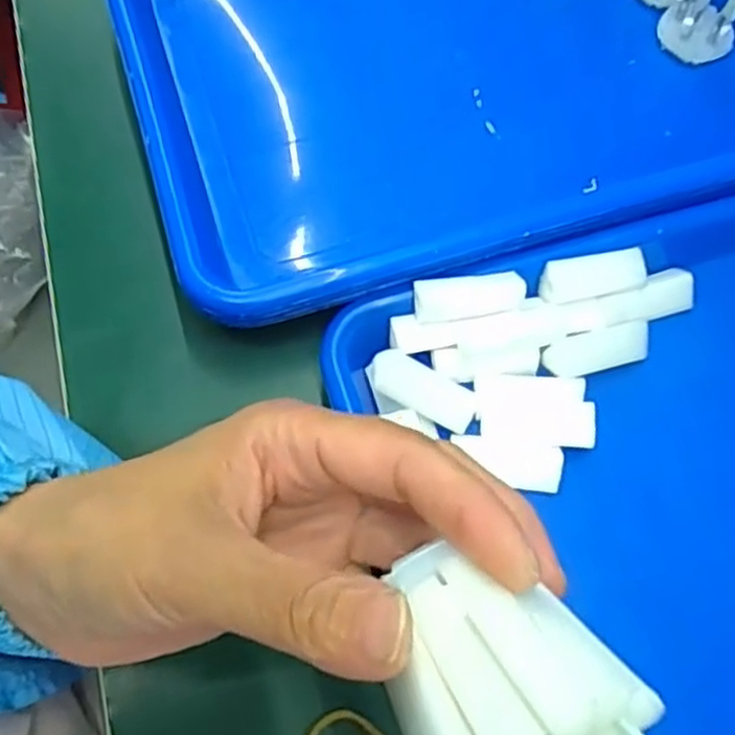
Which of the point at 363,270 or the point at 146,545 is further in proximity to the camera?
the point at 363,270

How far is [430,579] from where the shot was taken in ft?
0.601

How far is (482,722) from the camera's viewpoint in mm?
159

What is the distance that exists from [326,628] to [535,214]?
8.74 inches

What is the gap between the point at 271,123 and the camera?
38.1 centimetres

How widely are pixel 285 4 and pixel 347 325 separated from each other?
8.47 inches

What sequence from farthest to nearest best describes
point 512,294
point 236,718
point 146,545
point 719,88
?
1. point 719,88
2. point 512,294
3. point 236,718
4. point 146,545

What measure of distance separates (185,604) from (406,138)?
272 millimetres

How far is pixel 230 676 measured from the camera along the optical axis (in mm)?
306

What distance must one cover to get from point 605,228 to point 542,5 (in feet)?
0.521

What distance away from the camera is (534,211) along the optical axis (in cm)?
33.6

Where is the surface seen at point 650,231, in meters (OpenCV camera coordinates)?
(0.129, -0.062, 0.349)

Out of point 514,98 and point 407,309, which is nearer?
point 407,309

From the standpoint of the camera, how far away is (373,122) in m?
0.390

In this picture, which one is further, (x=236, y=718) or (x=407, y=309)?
(x=407, y=309)

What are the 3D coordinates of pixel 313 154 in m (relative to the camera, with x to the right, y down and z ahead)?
(-0.027, -0.108, 0.382)

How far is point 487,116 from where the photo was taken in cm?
38.9

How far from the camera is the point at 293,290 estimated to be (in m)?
0.321

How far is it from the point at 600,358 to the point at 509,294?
0.051m

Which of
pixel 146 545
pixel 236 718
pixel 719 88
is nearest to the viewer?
pixel 146 545

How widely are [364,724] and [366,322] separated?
0.517 feet

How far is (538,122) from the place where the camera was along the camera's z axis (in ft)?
1.285

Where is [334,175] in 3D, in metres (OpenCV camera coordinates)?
(-0.016, -0.095, 0.374)
